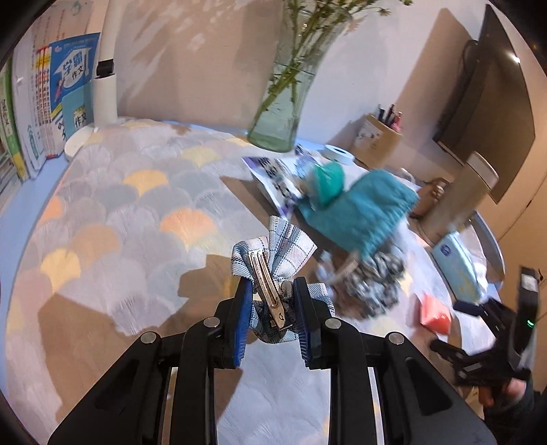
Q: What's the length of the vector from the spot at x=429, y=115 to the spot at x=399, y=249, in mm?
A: ~517 millimeters
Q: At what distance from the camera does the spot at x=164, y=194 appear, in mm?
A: ~214 millimeters
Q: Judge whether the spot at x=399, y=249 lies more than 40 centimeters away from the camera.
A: no
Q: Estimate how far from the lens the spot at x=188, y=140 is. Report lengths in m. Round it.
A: ~0.30 meters
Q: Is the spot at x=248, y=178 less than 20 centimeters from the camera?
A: no
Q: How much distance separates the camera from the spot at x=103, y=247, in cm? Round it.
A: ~15 centimeters
